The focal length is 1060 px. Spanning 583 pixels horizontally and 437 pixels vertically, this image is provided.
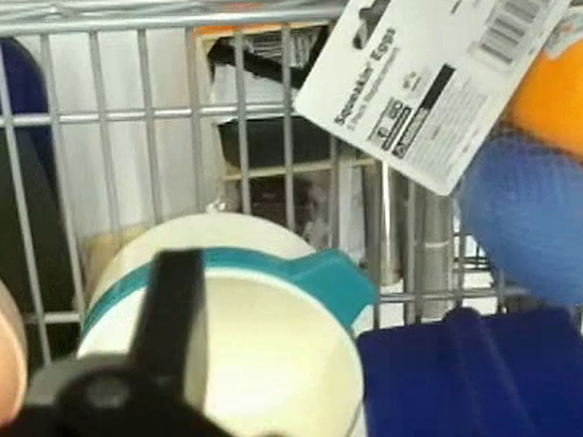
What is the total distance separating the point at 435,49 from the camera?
418 millimetres

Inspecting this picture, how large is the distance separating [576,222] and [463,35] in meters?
0.087

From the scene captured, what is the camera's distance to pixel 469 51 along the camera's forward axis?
1.361 ft

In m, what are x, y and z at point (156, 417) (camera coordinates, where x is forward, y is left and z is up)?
(0.112, 0.014, -0.021)

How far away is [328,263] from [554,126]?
0.350 ft

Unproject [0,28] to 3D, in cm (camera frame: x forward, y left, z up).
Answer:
(42.8, 11.8, 7.7)

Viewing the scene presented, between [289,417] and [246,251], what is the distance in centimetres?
10.1

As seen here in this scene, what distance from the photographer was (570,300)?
439 mm

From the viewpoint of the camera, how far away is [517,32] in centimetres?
40.7

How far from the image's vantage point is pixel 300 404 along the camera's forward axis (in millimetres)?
499

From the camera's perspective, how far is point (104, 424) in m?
0.110

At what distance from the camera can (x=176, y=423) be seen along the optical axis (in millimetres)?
110

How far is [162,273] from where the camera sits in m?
0.146

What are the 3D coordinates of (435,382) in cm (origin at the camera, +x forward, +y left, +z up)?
(45.8, -6.2, -7.1)

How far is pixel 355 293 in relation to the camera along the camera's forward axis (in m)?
0.440
